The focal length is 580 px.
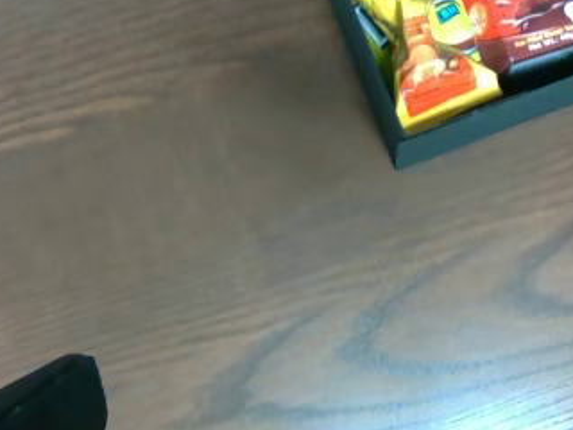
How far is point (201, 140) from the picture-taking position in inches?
16.67

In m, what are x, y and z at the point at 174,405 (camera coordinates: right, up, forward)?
(-0.072, -0.126, 0.405)

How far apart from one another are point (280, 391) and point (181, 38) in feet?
0.854

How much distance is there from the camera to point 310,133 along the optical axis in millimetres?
410

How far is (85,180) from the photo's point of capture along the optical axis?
17.15 inches

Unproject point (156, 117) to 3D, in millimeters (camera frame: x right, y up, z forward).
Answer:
(-92, 71, 432)

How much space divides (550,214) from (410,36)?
0.151m

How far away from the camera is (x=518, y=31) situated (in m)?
0.346

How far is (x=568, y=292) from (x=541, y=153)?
95 mm

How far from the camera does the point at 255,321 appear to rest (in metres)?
0.402

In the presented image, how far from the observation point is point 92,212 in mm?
432

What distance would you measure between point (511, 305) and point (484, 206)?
2.66 inches

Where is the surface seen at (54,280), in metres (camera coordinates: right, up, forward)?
(-0.159, -0.045, 0.431)

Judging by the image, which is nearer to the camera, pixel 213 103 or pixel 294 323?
pixel 294 323

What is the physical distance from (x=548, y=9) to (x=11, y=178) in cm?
38.9

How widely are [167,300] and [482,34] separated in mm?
275

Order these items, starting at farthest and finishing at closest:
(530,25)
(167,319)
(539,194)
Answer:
(167,319), (539,194), (530,25)

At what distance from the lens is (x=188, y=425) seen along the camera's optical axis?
0.402 m

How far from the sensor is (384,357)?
383 millimetres

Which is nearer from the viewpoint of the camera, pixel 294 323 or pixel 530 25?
pixel 530 25

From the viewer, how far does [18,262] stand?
17.20 inches

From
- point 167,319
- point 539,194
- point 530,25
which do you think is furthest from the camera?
point 167,319
